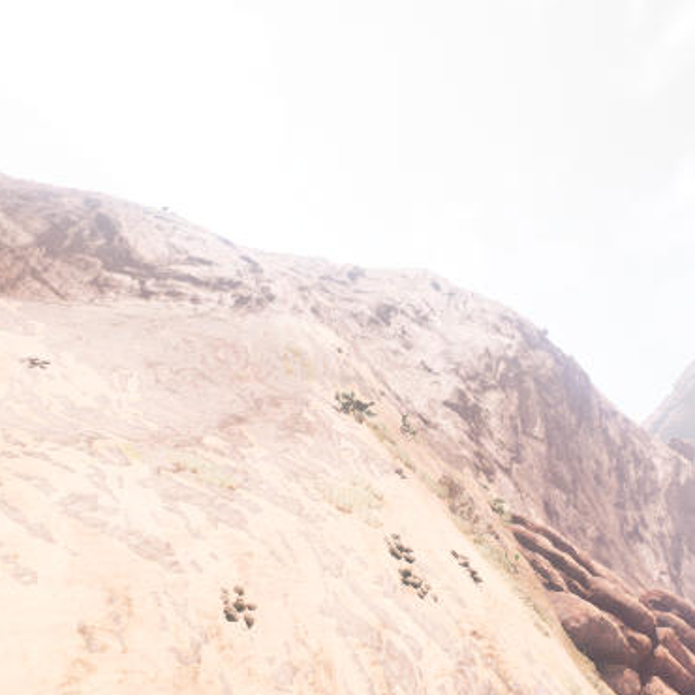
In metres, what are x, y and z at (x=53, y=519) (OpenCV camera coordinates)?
(-3.14, 1.86, 6.51)

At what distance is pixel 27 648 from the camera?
14.9ft

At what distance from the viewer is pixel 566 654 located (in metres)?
12.7

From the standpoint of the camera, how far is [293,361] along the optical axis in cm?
1828

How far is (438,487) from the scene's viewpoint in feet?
55.4

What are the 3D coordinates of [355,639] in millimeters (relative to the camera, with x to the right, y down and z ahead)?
(117, 3536, 7121)

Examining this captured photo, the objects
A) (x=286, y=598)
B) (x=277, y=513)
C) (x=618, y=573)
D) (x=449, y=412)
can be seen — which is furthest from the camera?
(x=618, y=573)

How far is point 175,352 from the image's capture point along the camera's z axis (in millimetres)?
15479

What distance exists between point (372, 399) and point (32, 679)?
17999 millimetres

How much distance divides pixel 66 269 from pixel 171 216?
6120 millimetres

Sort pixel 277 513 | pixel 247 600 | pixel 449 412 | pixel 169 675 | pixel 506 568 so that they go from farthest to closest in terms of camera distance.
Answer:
pixel 449 412
pixel 506 568
pixel 277 513
pixel 247 600
pixel 169 675

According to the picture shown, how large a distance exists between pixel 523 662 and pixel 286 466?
5.30m

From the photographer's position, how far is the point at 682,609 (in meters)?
23.5

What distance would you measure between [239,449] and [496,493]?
16038 millimetres

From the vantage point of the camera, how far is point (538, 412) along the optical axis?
35.5 meters

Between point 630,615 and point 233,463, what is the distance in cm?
1411

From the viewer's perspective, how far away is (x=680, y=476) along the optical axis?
173 feet

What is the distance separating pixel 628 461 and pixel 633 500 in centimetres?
377

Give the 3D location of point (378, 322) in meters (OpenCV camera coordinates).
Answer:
(1.74, -1.28, 32.28)

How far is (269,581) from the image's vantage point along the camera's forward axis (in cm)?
726

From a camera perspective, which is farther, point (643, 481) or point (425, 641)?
point (643, 481)

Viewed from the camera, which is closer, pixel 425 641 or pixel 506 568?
pixel 425 641

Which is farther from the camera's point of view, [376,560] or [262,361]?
[262,361]
